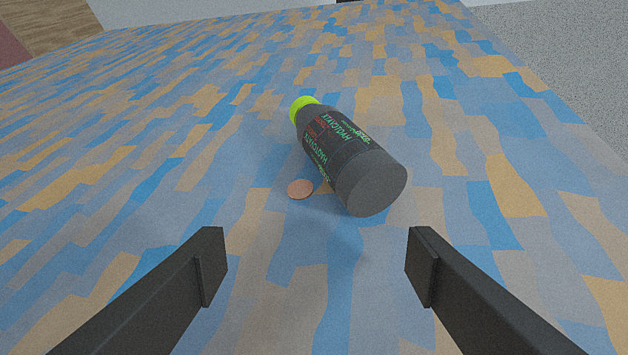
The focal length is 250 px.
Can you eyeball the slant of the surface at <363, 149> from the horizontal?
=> 2 degrees
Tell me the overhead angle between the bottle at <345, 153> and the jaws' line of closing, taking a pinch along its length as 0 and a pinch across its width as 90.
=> 66 degrees
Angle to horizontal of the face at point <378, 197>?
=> 90 degrees
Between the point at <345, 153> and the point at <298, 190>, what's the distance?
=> 5.3 cm
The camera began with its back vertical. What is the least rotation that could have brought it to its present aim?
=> 44 degrees
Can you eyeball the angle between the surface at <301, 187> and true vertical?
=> 90 degrees
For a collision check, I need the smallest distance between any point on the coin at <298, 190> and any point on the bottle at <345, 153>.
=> 1.1 cm
